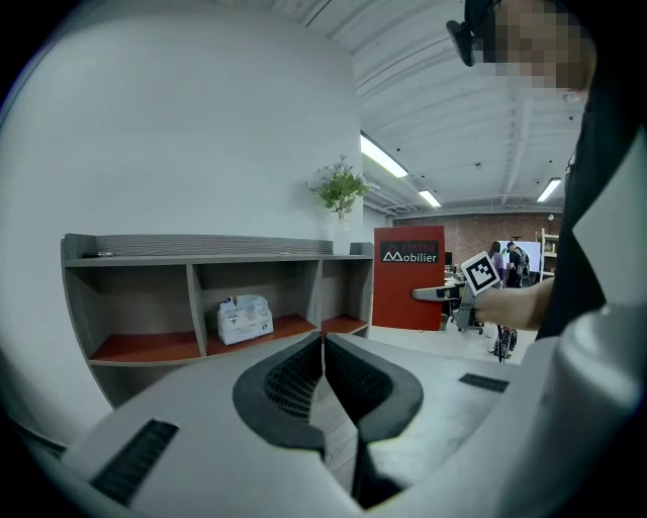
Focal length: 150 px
Quick one: depth of pixel (296, 272)? Report lengths in millimetres. Just the number. 523
Quick one: depth of pixel (381, 144)? Report lengths in millimetres. Just the number. 1967
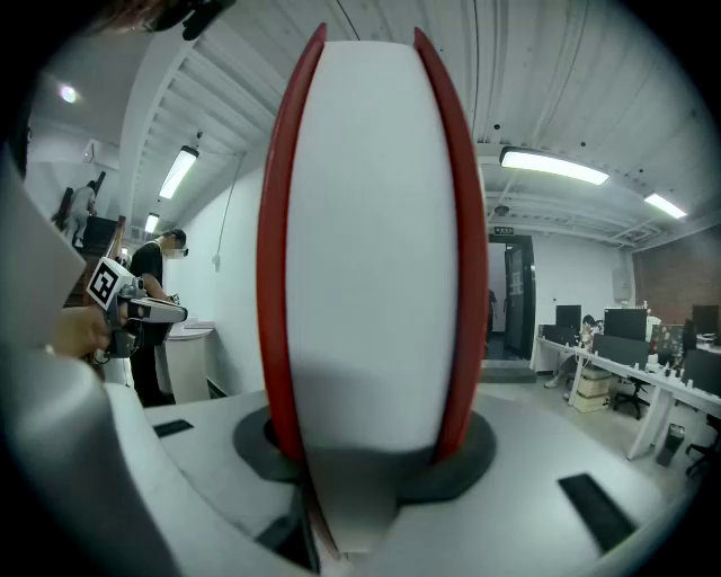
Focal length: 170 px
Quick one: depth of pixel (249, 308)? Report lengths in millimetres. Just the number. 1057
Quick one: depth of pixel (243, 320)? Report lengths in millimetres. Just the number. 1076
